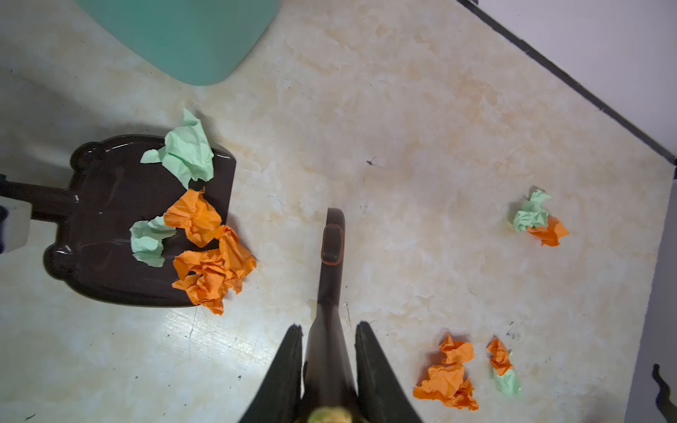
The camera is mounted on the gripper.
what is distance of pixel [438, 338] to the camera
Roughly 332 millimeters from the viewpoint.
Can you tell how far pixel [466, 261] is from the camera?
I'd estimate 350 millimeters.
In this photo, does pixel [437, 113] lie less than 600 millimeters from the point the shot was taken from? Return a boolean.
True
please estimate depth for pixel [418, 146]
Pixel [418, 146] sits about 346 millimeters away.
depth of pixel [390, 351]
317 millimeters from the camera.
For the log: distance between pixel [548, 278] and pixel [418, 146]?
~292 millimeters
